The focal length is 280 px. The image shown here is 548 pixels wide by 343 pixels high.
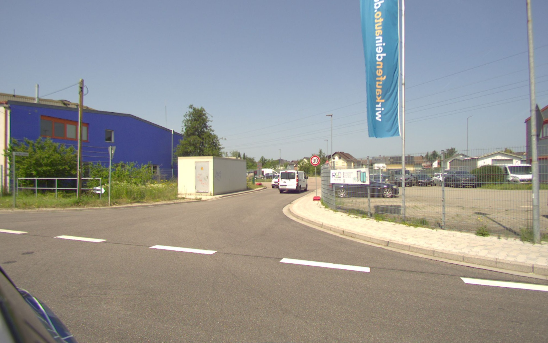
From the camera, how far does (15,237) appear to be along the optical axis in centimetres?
729

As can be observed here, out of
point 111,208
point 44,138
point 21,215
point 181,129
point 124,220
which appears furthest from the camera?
point 181,129

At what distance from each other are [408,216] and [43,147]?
24.1 m

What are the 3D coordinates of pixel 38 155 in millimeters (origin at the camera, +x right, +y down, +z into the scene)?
(-17600, -1112, 21685)

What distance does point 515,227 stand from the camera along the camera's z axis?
310 inches

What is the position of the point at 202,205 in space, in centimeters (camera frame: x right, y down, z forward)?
(-423, 212, 1796)

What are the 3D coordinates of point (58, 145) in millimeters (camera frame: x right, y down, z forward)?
(-17119, -1963, 23059)

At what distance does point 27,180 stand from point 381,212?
22.2 meters

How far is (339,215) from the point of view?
11.0 m

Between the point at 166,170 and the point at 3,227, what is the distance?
89.4ft

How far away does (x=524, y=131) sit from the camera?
28.5 metres

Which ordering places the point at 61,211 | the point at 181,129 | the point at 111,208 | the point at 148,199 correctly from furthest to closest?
the point at 181,129 → the point at 148,199 → the point at 111,208 → the point at 61,211

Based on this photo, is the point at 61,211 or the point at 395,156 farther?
the point at 61,211

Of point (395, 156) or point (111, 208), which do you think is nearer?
point (395, 156)

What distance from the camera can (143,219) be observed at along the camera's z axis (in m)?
10.9

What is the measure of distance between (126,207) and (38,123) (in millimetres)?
12629

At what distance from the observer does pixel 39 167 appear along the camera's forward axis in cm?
1944

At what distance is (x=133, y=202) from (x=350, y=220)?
43.8ft

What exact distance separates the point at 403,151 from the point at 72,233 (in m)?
9.89

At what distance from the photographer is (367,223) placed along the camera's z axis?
9.14 metres

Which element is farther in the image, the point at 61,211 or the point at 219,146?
the point at 219,146

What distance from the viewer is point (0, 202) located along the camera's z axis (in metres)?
14.9

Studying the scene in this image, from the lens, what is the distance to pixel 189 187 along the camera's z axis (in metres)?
21.7
